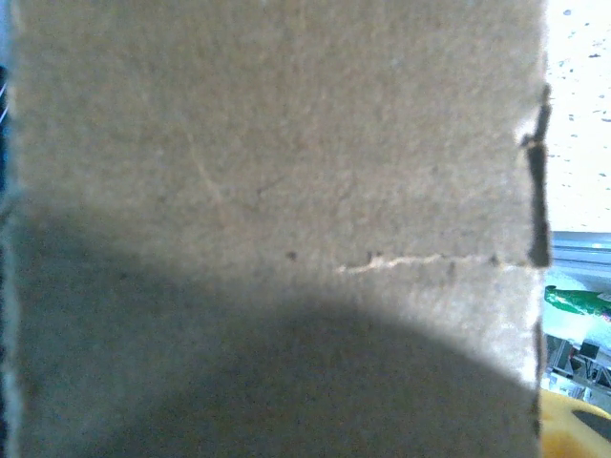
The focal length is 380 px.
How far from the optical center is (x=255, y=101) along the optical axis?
48mm

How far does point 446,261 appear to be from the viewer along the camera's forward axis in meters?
0.05

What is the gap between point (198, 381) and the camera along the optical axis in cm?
4.6

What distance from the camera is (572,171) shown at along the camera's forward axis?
0.605ft

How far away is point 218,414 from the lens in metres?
0.05

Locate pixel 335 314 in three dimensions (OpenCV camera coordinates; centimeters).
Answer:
(0.4, 1.1, 4.8)

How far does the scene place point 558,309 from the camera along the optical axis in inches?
14.61

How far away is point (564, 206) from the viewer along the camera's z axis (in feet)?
0.73

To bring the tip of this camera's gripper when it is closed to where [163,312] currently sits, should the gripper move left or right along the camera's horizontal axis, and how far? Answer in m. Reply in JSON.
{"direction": "left", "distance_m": 0.019}

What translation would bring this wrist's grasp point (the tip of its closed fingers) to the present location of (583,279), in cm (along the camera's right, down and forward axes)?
(25.0, 0.7, 24.2)

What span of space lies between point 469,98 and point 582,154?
0.16 m

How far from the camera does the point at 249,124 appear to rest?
0.05 metres

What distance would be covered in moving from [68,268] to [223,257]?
1.9cm

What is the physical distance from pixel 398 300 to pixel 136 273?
0.110 feet

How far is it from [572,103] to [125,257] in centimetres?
16.5

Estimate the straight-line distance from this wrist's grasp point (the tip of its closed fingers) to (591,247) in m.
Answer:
0.27

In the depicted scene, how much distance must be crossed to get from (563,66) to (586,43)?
12 millimetres

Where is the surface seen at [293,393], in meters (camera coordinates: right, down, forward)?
(-0.002, 0.020, 0.047)

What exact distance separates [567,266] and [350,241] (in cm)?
35.7

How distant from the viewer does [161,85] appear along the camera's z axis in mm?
47

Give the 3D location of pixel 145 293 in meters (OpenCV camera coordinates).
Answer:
(-0.020, 0.008, 0.047)

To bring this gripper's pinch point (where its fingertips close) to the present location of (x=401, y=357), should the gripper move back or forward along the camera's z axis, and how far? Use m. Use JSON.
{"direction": "back", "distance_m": 0.044}
